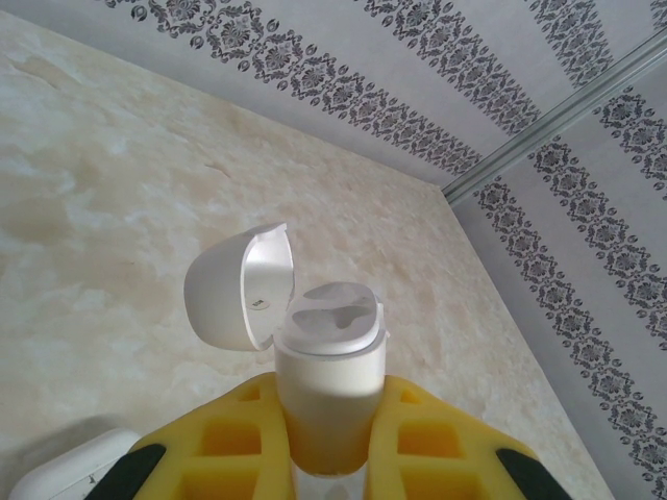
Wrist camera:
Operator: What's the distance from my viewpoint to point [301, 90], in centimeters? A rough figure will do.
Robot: 53 cm
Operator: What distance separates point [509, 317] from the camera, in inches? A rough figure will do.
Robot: 30 in
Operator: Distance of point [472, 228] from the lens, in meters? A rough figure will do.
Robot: 0.91 m
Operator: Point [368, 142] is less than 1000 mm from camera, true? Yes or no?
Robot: Yes
